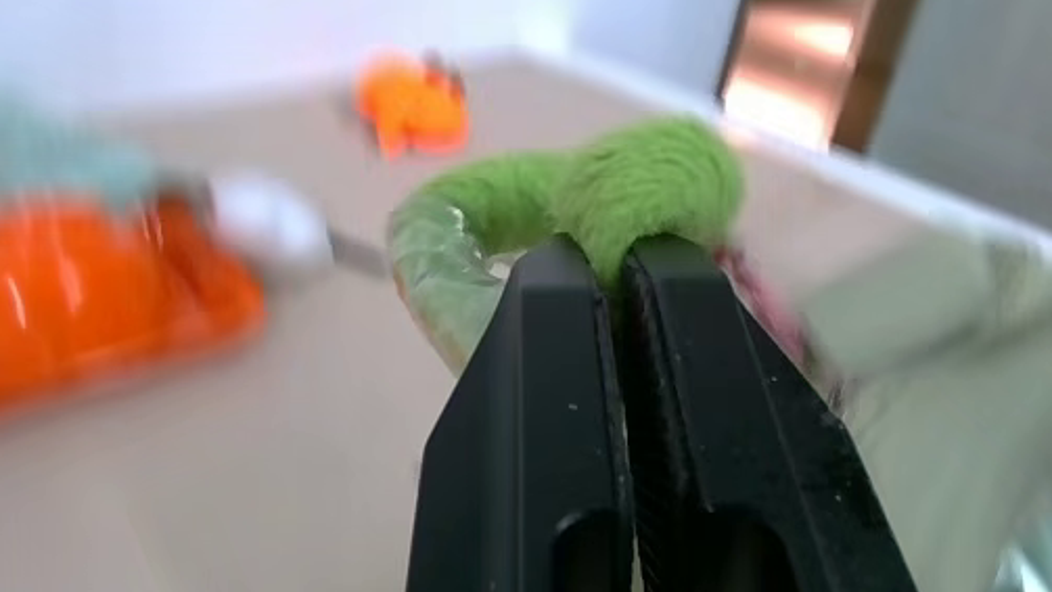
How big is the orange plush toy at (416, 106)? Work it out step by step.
Actual size ≈ 8.7 cm
Endpoints: (358, 111), (465, 102)
Size in pixels = √((465 - 358)² + (111 - 102)²) = 107 px
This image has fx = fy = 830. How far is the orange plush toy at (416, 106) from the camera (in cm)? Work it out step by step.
Distance = focal length × actual size / size in pixels = 830 × 8.7 / 107 = 67.5 cm
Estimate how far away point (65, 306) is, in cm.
35.2
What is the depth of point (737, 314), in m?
0.073
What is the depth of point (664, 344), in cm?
7.0
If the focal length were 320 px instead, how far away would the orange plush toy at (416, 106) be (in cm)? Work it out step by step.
Distance = focal length × actual size / size in pixels = 320 × 8.7 / 107 = 26.0 cm
